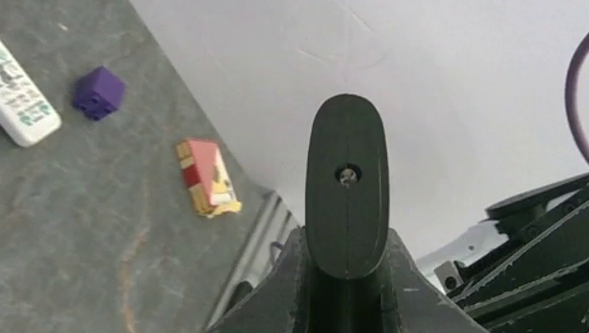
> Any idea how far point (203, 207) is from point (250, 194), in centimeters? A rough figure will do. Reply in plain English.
A string stretched from point (203, 207) to point (250, 194) would measure 14 cm.
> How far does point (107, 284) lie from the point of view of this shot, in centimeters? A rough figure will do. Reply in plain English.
The range from the camera to point (107, 284) is 51 cm.
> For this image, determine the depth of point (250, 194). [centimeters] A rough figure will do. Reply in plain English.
The camera sees point (250, 194) at a depth of 79 cm.
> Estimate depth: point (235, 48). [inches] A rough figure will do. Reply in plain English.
Point (235, 48) is at a depth of 30 in.
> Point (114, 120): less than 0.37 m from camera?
nope
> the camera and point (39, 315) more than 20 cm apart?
yep
